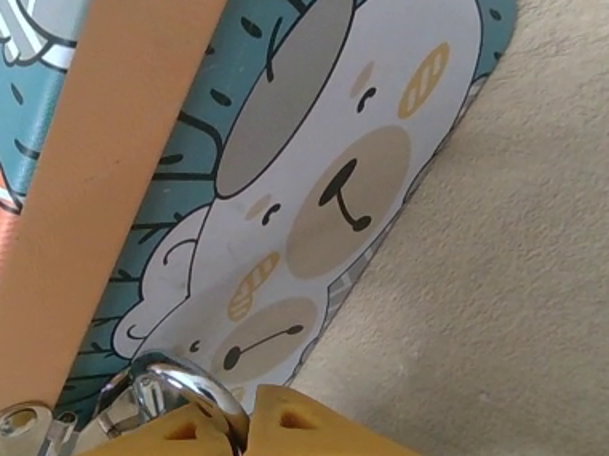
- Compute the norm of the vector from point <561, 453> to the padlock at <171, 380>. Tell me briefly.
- Roughly 0.058 meters in a straight line.
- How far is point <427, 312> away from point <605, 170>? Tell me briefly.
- They're about 0.036 meters apart.
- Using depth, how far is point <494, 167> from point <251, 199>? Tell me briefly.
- Somewhere around 0.042 meters.
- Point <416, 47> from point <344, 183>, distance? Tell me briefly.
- I'd say 0.022 meters.
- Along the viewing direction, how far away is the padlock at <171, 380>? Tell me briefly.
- I'd estimate 0.086 meters.
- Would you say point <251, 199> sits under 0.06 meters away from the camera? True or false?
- false
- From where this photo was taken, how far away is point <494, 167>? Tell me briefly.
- Looks like 0.103 meters.
